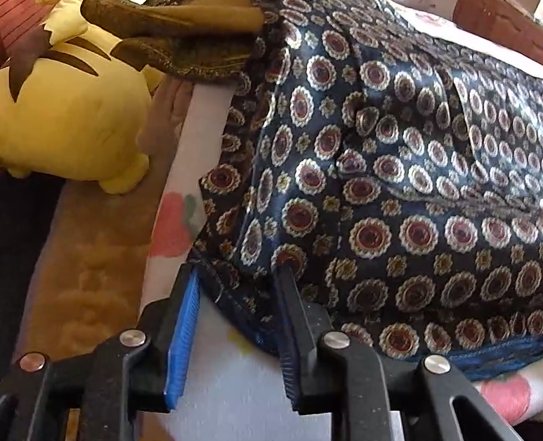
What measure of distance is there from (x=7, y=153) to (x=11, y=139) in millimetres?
21

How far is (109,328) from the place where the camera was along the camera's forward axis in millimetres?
314

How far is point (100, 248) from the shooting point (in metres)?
0.371

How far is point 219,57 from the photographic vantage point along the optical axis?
0.176m

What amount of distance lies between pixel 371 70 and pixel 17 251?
1.465ft

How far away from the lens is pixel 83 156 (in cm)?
32.6

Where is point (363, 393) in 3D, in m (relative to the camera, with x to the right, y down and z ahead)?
(0.020, 0.036, 0.062)

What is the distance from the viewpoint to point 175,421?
94mm

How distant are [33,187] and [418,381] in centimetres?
51.4

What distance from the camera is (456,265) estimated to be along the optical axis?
0.388 ft

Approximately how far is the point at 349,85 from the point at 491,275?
10.5 centimetres

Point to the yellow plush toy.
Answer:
(65, 124)

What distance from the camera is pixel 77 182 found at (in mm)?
423

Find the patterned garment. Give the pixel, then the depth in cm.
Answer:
(435, 178), 14.4 cm

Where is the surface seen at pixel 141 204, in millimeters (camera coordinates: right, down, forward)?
(-166, -19, 408)

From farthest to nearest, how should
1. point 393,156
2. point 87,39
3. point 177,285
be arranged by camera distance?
point 87,39, point 393,156, point 177,285

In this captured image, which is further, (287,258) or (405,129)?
(405,129)

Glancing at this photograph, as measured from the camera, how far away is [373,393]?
0.061 meters

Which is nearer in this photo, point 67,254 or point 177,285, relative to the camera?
point 177,285
